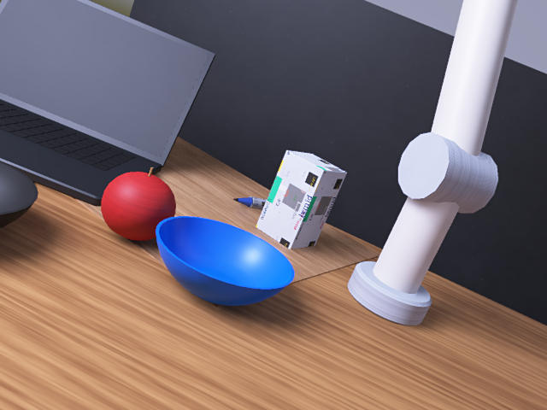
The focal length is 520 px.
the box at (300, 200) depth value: 70.9cm
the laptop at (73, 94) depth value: 83.7cm
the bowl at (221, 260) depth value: 57.9cm
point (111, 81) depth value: 84.6cm
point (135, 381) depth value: 36.9cm
